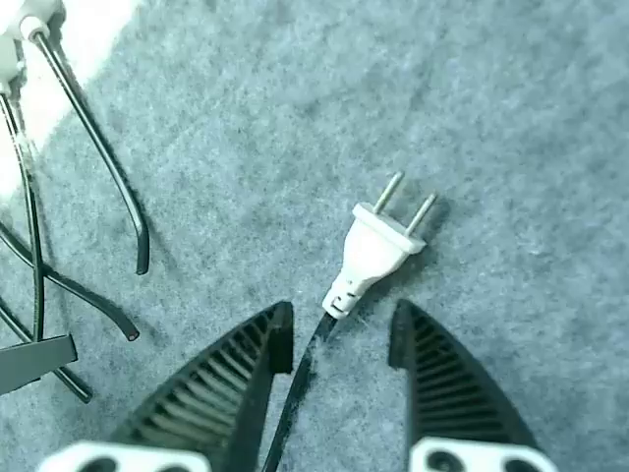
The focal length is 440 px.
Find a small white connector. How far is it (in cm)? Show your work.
Location: (378, 243)
Edges: (353, 222), (396, 270)
Apparent size = sqrt((396 - 353)**2 + (270 - 222)**2) = 64 px
Actual size ~ 2.0 cm
Depth = focal length * actual size / apparent size = 440 * 2.0 / 64 = 13.8 cm
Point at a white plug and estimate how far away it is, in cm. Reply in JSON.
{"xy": [25, 19], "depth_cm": 20.2}
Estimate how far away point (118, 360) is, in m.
0.218
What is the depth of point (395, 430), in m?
0.155
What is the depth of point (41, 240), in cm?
23.3
